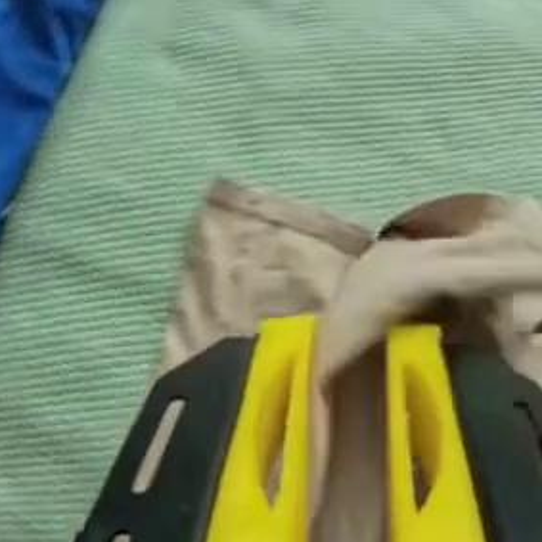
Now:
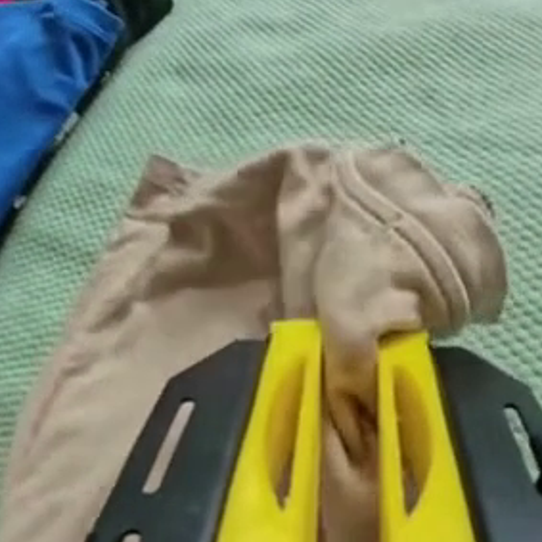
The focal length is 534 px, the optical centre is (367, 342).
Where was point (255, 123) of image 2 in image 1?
[275, 135]
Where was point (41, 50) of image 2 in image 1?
[4, 18]
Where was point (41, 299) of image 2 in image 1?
[70, 326]
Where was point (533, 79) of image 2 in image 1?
[529, 122]
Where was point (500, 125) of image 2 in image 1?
[506, 172]
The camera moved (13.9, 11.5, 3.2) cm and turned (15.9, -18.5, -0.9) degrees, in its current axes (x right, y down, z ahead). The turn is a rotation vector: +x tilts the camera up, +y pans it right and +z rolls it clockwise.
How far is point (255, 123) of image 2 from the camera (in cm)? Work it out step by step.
Same point in image 1: (275, 135)
Lens distortion: too large to triangulate
Estimated depth: about 35.6 cm
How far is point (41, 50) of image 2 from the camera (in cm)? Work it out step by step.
Same point in image 1: (4, 18)
Lens distortion: too large to triangulate
Estimated depth: about 36.5 cm
